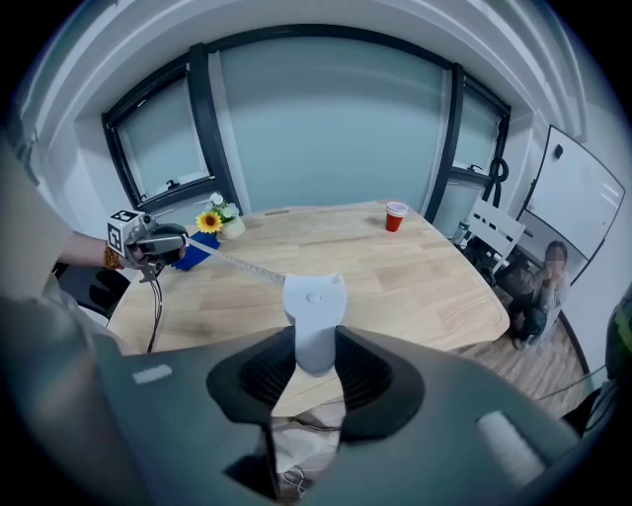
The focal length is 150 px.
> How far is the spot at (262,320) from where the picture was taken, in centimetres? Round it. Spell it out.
thirty-two centimetres
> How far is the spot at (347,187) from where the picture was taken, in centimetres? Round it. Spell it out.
one hundred five centimetres
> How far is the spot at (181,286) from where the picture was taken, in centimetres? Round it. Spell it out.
thirty-nine centimetres
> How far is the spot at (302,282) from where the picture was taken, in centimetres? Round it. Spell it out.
thirteen centimetres
